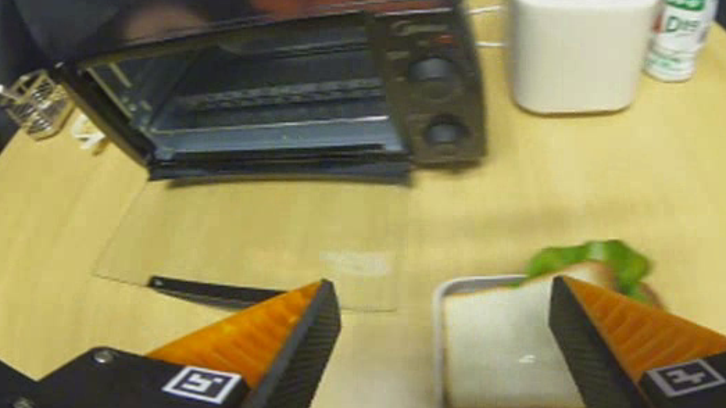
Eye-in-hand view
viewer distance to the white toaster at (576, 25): 12.7 in
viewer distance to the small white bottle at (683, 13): 13.4 in
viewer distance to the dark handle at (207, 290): 15.6 in
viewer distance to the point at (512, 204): 15.1 in
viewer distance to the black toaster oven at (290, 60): 21.7 in
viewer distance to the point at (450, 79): 11.3 in
